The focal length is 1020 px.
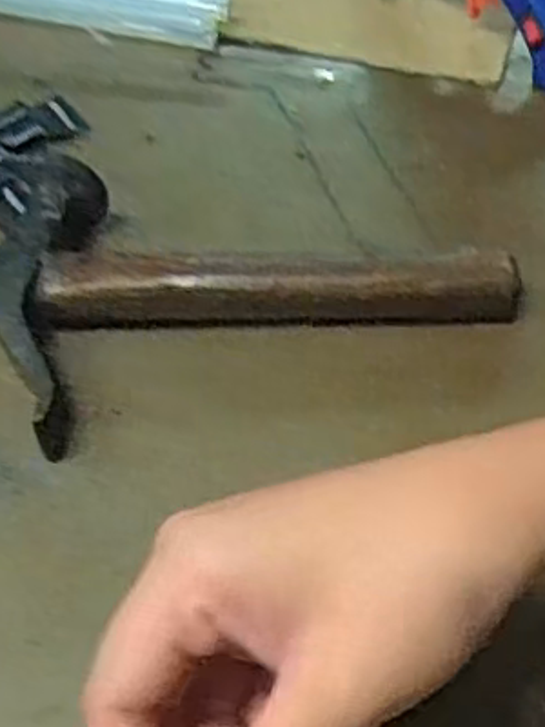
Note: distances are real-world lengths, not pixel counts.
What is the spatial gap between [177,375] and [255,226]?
0.086m

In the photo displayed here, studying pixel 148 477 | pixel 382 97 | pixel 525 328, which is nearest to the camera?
pixel 148 477

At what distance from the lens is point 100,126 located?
47.5 centimetres

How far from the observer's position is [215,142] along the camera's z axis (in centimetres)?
46.5

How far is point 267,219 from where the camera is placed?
430 millimetres

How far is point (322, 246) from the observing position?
1.365ft

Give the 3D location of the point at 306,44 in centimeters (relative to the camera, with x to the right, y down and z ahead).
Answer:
(1.8, -14.8, 50.8)

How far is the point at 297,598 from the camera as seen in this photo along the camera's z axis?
0.691 ft

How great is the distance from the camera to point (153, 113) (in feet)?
1.576

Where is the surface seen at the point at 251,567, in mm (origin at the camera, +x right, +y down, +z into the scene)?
(-4, 43, 213)

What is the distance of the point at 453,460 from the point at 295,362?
15.0cm

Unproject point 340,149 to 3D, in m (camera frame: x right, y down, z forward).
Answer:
(0.031, -0.090, 0.454)

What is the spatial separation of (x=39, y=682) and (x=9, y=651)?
0.014 m

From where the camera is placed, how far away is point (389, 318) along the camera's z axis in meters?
0.378

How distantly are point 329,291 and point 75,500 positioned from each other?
0.115 metres

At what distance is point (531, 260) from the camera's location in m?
0.400

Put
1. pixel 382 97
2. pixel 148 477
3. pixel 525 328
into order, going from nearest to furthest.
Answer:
pixel 148 477 < pixel 525 328 < pixel 382 97

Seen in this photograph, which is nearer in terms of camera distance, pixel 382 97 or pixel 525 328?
pixel 525 328

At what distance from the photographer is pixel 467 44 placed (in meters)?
0.504

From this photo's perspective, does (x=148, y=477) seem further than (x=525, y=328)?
No

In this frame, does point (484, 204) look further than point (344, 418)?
Yes

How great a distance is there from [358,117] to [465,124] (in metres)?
0.048

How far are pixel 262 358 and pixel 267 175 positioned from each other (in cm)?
10.2
